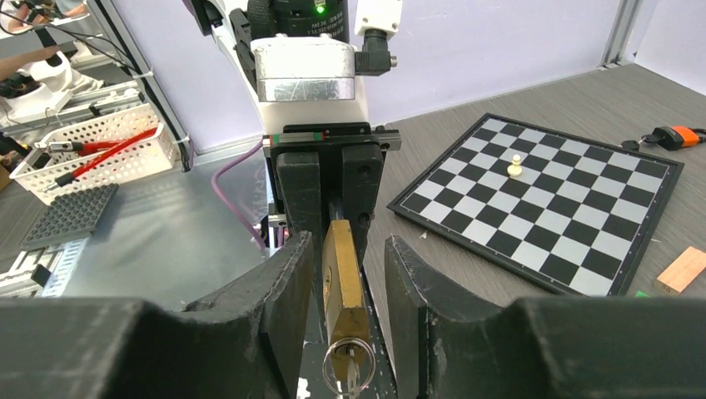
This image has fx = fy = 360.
### Compare point (330,267) with point (637,44): which one is closer to the camera?
point (330,267)

### what's the real distance point (227,281) to point (337,63)
(in inches) Just the number.
17.8

### Estimate how far from the lens point (227,281) is. (in inches) Just the number.
20.7

### If I'm looking through this camera, how far away is point (324,348) (inches)? Just the number.
16.9

### Which one is closer to the lens, point (337,63) or point (641,285), in this image?
point (337,63)

